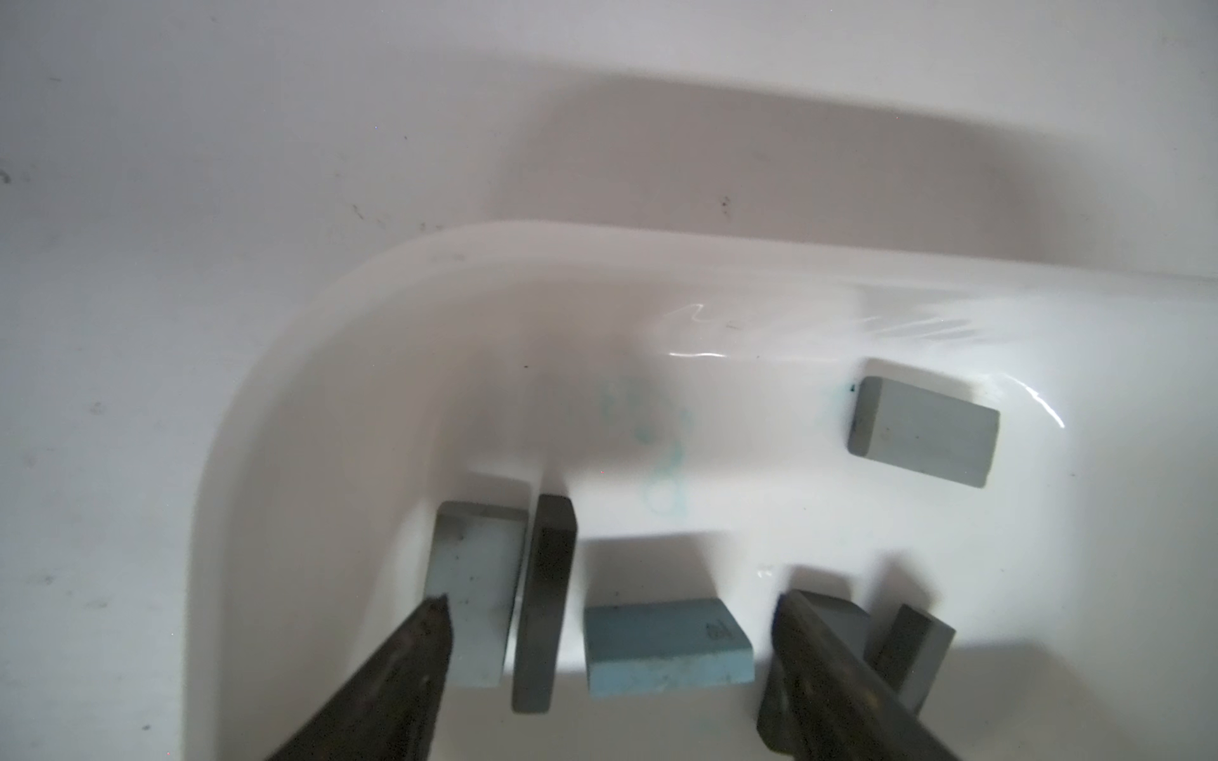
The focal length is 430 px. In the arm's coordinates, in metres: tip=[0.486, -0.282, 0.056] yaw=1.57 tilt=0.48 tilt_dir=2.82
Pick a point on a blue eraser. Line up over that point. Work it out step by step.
Blue eraser: pixel (665, 649)
Going straight down, the gripper lands at: (587, 548)
Gap right in the image ≈ 0.019 m
Gap up in the image ≈ -0.020 m
Image right, in the arm's axes = (cos(yaw), sin(yaw)) = (cos(1.57), sin(1.57)) = (0.001, 1.000)
Image up, in the arm's axes = (-sin(yaw), cos(yaw)) = (-1.000, 0.001)
Move = gap right * image right + gap up * image up = 0.019 * (0.001, 1.000) + (-0.020) * (-1.000, 0.001) = (0.020, 0.019) m
Target = tip + move = (0.486, -0.282) + (0.020, 0.019) = (0.506, -0.263) m
Length of the move = sqrt(0.020^2 + 0.019^2) = 0.028 m
Already lined up (within 0.02 m)? 0.028 >= 0.02, so no
